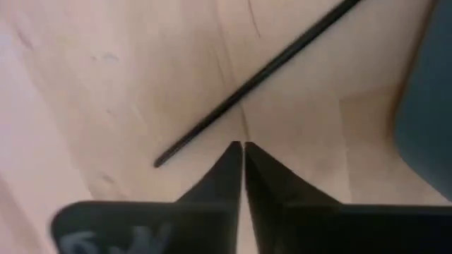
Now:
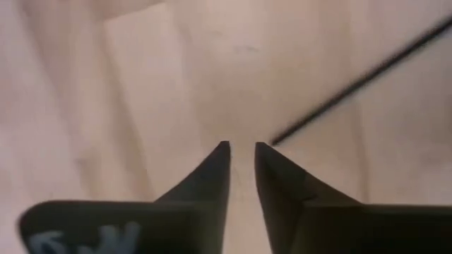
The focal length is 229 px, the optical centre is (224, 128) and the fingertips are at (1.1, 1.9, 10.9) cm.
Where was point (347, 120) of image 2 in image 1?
[237, 129]
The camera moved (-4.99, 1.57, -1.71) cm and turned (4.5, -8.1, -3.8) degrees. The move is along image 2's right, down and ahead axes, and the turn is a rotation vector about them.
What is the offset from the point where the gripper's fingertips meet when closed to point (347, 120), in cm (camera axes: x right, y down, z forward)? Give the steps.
In image 1: (237, 129)
Lens distortion: small
With the camera's turn undone = (237, 129) rotated by (-4.5, 8.1, 3.8) degrees = (269, 149)
Shift in x = 269 − 347 = -78 px
Pixels from centre = 269 − 224 = 45 px
Depth = (focal length × move right − pixels from centre × move ahead) / shift = (229 × (-4.99) − 45 × (-1.71)) / (-78) = (-1142.71 − (-76.95)) / (-78) = -1065.76 / (-78) = 13.7 cm
Right of the camera = (x − centre x) × depth / focal length = (347 − 224) × 13.7 / 229 = 7.4 cm
Down from the camera = (y − centre y) × depth / focal length = (120 − 128) × 13.7 / 229 = -0.5 cm
Offset = (right, down, depth) − fingertips = (7.4, -0.5, 13.7) − (1.1, 1.9, 10.9) = (6.3, -2.4, 2.8) cm
Between the fingers? no
